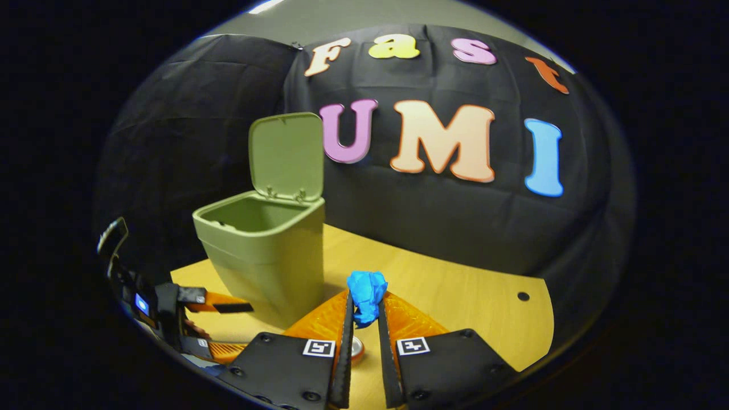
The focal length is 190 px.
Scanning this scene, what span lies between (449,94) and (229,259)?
2.717 feet

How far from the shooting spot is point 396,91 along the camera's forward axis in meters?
0.574

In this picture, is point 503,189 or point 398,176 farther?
point 398,176

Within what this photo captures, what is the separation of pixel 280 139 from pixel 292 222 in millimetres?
220

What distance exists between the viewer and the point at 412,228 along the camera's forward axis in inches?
27.87

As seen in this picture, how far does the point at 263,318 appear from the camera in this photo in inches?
11.87

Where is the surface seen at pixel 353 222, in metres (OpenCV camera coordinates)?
(-0.049, 0.060, 0.854)

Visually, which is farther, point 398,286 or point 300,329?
point 398,286

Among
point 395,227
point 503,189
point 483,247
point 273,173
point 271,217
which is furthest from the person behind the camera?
point 395,227

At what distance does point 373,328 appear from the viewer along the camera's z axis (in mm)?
343

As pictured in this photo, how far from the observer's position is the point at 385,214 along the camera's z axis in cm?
75.2

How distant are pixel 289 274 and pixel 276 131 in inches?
12.44

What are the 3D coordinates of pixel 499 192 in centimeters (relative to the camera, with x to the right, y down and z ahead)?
(47.2, -7.2, 49.6)

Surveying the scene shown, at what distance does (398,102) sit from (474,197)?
19.62 inches

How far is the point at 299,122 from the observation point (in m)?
0.305

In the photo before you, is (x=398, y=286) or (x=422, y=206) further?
(x=422, y=206)

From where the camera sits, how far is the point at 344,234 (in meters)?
0.855

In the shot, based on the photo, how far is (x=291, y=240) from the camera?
0.242m

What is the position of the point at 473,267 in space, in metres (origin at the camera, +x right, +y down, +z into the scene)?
(0.446, 0.259, 0.605)

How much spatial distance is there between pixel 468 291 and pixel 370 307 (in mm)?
532

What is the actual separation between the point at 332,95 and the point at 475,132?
2.216 feet

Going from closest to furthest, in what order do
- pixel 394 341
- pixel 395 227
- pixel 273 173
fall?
pixel 394 341 → pixel 273 173 → pixel 395 227

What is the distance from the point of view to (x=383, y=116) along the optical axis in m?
0.631
